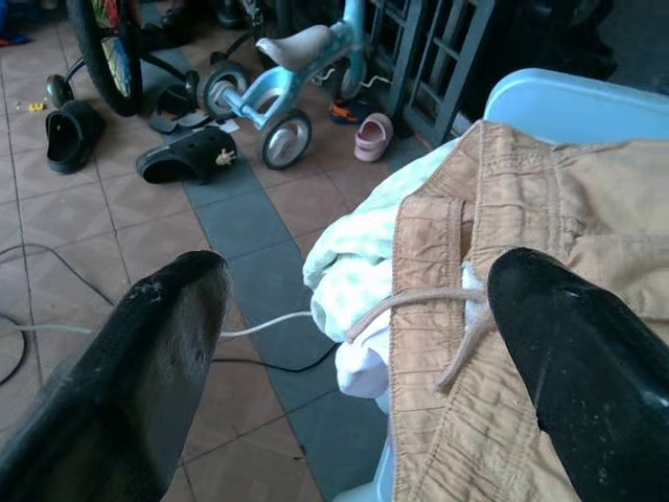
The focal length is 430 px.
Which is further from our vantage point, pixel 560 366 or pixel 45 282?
pixel 45 282

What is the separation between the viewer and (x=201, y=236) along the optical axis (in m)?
0.983

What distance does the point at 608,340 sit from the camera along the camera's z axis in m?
0.063

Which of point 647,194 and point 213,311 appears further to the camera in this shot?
point 647,194

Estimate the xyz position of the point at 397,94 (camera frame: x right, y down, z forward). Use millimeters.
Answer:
(166, -448, 1222)

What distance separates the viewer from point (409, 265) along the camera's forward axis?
24.1 cm

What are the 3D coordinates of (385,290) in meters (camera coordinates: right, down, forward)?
(0.027, 0.025, 0.257)

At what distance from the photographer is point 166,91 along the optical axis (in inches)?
46.83

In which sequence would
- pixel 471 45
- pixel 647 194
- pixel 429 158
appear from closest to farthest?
pixel 647 194 < pixel 429 158 < pixel 471 45

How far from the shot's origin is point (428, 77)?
117.9 cm

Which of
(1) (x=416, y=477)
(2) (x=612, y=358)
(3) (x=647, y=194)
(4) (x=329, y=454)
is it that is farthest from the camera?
(4) (x=329, y=454)

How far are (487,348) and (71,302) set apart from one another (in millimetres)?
920

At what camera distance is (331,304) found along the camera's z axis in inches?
11.95

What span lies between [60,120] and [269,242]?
0.619 metres

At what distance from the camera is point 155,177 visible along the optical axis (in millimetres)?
1041

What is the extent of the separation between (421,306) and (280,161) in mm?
917

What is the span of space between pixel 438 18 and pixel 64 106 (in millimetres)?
987

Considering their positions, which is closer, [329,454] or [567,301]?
[567,301]

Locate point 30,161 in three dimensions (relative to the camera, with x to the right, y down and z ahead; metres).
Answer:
(-0.777, -0.220, 1.048)

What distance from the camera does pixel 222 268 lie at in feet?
0.327

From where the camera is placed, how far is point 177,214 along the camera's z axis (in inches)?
39.68

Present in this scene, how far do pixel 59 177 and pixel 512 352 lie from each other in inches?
47.42

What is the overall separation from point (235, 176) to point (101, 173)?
330mm
